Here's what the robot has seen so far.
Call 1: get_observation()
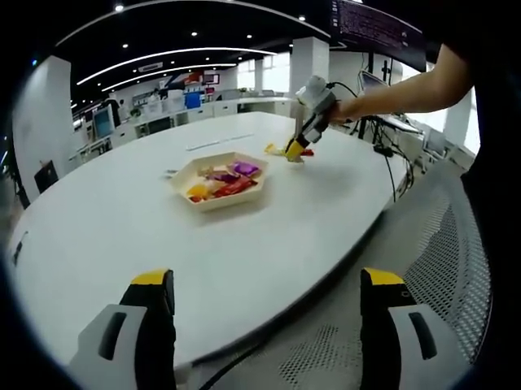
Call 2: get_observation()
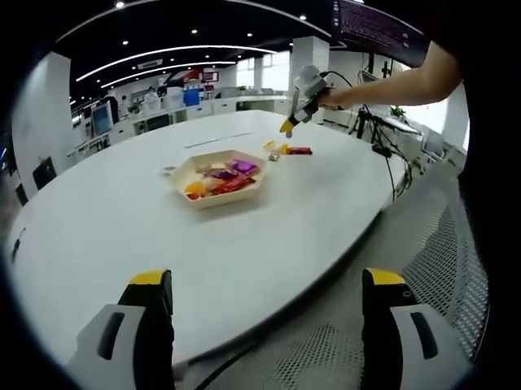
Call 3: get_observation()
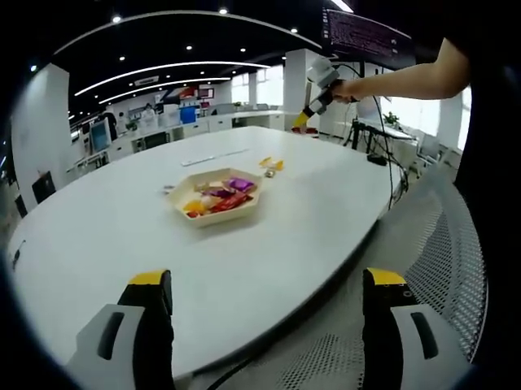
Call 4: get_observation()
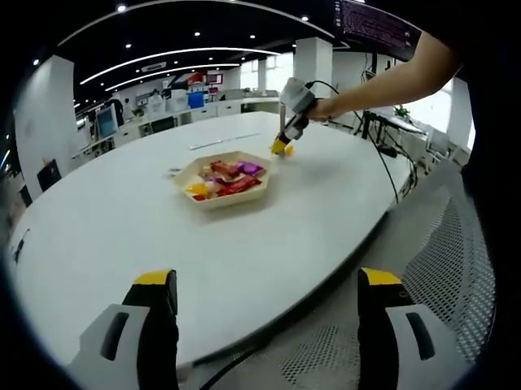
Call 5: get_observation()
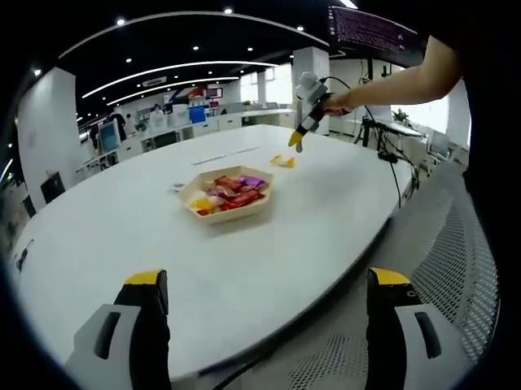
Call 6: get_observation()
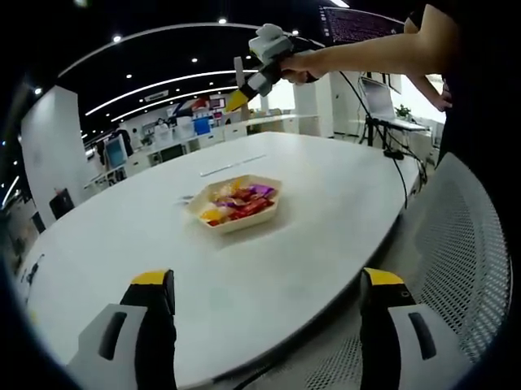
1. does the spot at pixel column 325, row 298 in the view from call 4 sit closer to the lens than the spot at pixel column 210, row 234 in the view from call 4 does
yes
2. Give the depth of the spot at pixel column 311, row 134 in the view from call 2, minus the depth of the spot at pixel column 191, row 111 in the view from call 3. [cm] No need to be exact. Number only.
-143
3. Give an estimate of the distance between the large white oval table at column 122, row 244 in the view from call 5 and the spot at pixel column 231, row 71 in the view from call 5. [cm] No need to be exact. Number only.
673
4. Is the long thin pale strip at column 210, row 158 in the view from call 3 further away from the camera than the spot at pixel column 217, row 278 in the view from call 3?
yes
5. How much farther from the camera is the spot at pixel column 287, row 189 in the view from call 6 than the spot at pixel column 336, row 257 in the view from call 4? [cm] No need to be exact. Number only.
22
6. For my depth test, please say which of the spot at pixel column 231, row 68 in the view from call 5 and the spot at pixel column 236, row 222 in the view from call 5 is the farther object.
spot at pixel column 231, row 68 in the view from call 5
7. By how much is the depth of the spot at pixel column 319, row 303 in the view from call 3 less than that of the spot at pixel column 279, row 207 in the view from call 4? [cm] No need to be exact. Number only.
11
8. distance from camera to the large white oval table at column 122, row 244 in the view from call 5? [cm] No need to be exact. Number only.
24
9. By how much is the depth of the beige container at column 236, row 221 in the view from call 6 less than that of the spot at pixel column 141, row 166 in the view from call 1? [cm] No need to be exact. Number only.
18
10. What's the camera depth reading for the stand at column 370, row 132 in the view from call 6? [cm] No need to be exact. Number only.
89
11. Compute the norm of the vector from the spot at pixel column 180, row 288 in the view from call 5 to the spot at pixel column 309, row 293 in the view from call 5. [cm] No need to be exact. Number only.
16
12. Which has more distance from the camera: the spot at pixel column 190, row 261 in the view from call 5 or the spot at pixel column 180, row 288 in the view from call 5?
spot at pixel column 190, row 261 in the view from call 5
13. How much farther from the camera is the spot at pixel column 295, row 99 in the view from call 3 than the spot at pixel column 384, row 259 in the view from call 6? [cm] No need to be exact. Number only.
369
